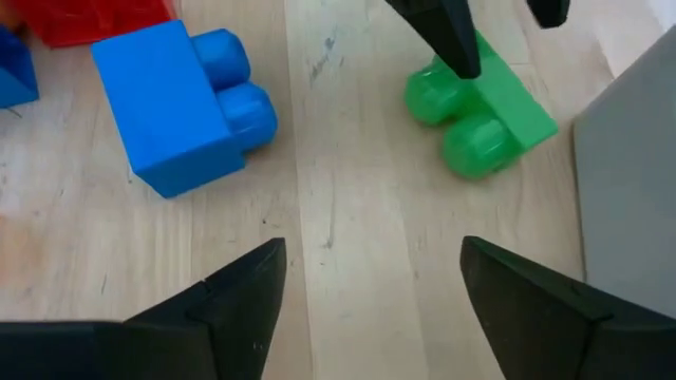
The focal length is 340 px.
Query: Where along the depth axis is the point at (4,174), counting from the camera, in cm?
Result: Approximately 15.0 centimeters.
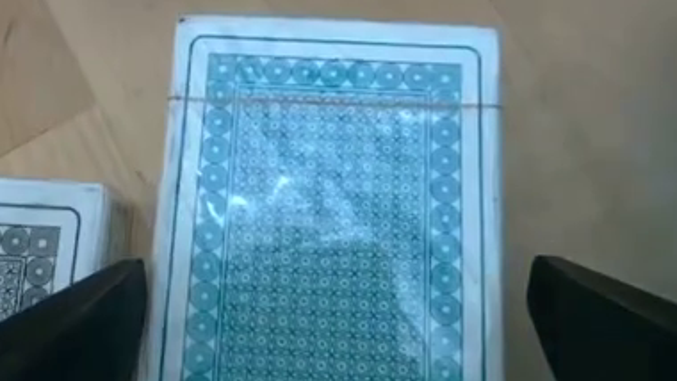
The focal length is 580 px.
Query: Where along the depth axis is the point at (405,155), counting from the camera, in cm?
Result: Approximately 11.4 centimeters.
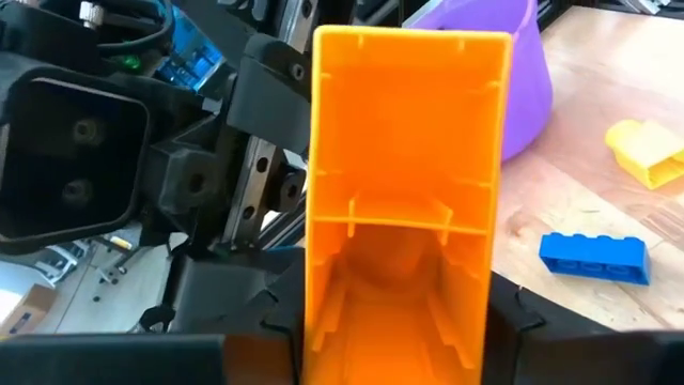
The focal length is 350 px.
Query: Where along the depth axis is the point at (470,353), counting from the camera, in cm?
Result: Approximately 6.8 centimeters.
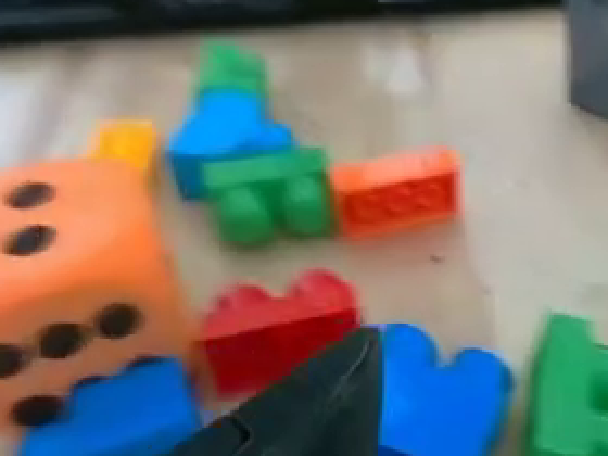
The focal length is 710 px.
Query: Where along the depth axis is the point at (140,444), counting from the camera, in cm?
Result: Approximately 26.0 centimeters.
